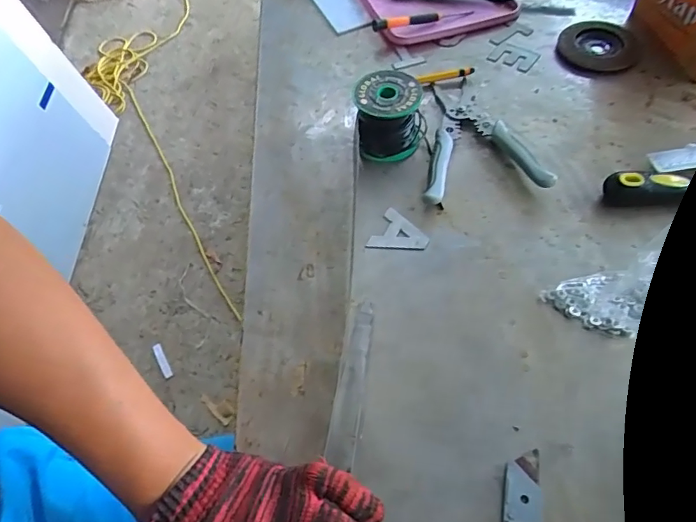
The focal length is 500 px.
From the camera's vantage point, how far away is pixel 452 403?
0.392 meters

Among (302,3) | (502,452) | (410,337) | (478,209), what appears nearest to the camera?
(502,452)

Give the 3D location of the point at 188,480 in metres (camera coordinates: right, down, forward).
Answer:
(-0.106, 0.147, 0.331)

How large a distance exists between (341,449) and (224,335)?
961 millimetres

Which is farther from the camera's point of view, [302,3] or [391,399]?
[302,3]

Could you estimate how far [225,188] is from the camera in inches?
61.75

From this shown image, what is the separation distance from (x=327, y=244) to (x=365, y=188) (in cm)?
8.2

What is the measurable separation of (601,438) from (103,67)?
6.967 feet

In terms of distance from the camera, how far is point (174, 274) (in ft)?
4.561

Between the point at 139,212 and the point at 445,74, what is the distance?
3.934ft

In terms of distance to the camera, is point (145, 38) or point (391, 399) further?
point (145, 38)

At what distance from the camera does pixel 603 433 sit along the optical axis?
0.372 m

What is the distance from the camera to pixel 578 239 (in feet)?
1.551

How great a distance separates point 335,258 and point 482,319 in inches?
5.82

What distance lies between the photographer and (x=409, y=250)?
479 mm

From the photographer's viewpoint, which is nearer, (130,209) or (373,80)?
(373,80)

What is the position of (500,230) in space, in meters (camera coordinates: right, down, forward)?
(0.149, -0.030, 0.483)

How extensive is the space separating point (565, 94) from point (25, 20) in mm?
1494

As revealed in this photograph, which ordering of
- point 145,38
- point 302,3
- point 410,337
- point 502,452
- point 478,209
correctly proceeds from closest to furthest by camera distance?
point 502,452 → point 410,337 → point 478,209 → point 302,3 → point 145,38

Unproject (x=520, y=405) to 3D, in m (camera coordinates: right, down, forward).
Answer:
(0.135, 0.113, 0.388)

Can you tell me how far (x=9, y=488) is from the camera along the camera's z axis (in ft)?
1.169

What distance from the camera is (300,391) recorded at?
0.411 m

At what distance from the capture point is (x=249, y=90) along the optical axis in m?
1.797
